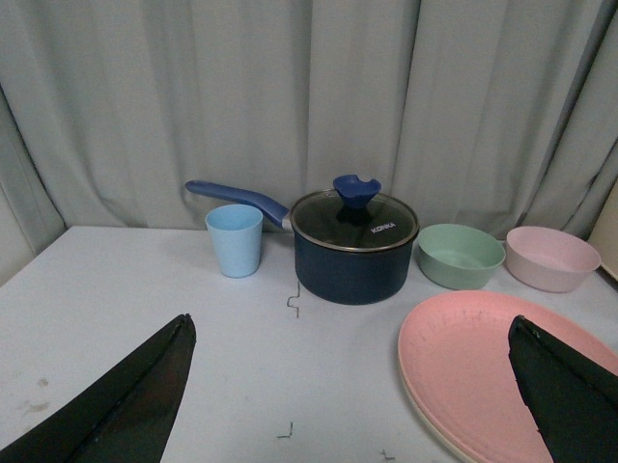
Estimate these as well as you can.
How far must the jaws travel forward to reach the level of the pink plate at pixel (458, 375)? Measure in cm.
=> 19.2cm
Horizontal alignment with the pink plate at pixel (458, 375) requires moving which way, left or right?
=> right
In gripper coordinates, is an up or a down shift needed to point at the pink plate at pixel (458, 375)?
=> down
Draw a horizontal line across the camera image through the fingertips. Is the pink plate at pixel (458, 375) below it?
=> yes
